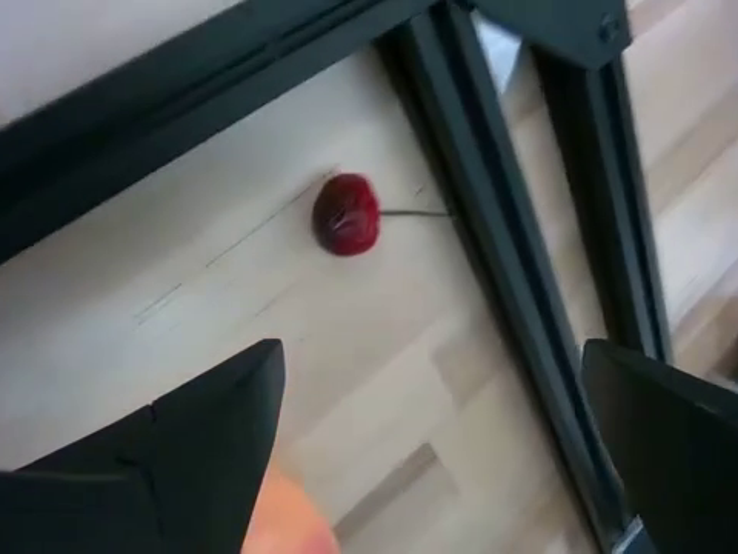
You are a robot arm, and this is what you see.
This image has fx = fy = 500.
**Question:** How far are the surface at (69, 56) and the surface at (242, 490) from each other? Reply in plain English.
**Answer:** Taking depth into account, the surface at (69, 56) and the surface at (242, 490) are 0.093 metres apart.

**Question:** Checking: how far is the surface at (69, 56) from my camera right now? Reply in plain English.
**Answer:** In camera coordinates, the surface at (69, 56) has a depth of 0.106 metres.

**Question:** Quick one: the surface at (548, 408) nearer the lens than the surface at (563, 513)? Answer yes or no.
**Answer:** yes

